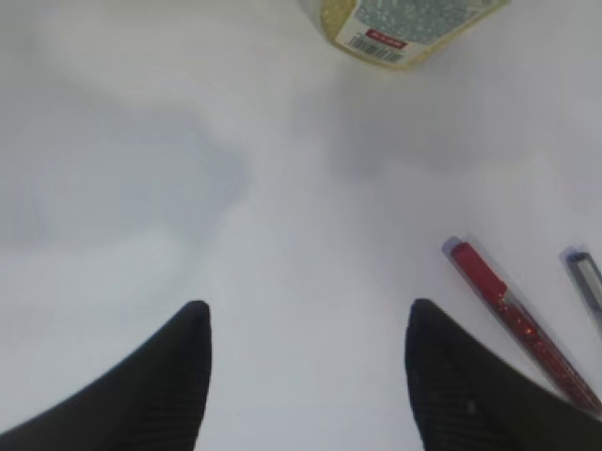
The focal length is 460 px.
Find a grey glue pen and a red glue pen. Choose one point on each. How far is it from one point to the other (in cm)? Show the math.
Grey glue pen: at (587, 283), depth ≈ 25.4 cm
Red glue pen: at (516, 323), depth ≈ 24.7 cm
Offset across the image ≈ 4.6 cm
Depth offset = 25.4 - 24.7 = 0.7 cm
Straight-line distance = √(offset across the image² + depth offset²) = √(4.6² + 0.7²) = 4.7 cm
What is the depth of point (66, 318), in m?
0.222
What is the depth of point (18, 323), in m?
0.219
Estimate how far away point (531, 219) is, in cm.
25.7
